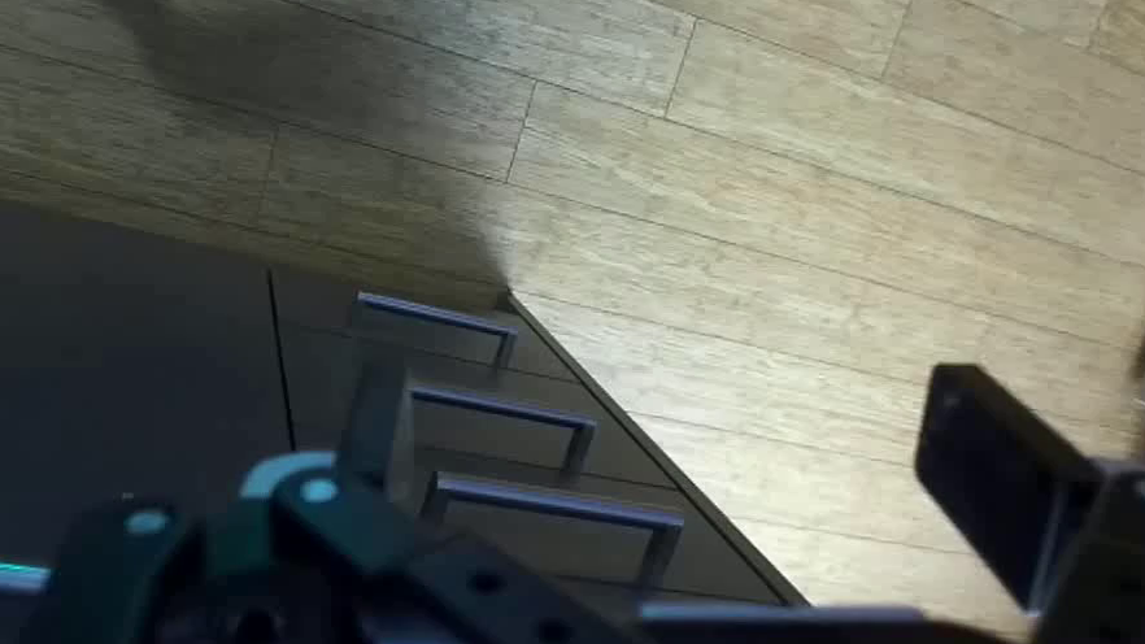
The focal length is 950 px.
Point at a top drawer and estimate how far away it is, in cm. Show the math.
Position in the image: (317, 303)
Edge pixels: (276, 296), (550, 348)
Apparent span = sqrt((550 - 276)**2 + (348 - 296)**2) = 279 px
Real span ~ 31.7 cm
Distance = focal length * real span / apparent span = 950 * 31.7 / 279 = 107.9 cm
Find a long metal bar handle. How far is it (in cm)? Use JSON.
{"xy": [525, 497], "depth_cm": 58.3}
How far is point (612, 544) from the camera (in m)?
0.63
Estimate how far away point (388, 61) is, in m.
1.19
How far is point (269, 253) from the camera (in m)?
1.22
